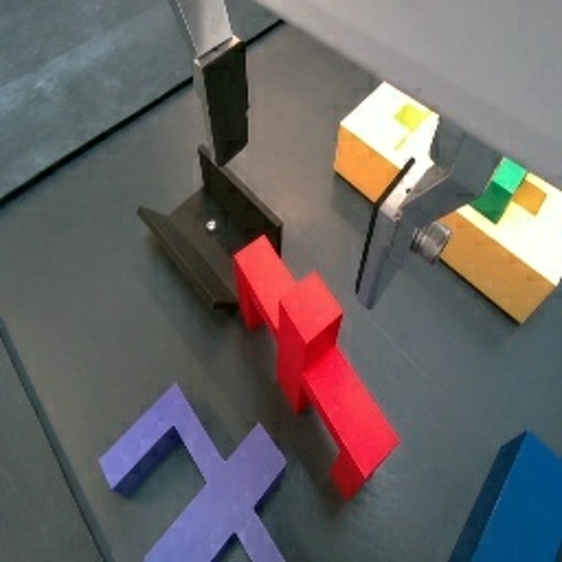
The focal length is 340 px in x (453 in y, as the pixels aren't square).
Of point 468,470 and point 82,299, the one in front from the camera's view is point 468,470.
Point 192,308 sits 0.334 meters from the camera.
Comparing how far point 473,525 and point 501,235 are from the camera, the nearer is point 473,525.
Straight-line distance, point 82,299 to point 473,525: 0.364 meters.
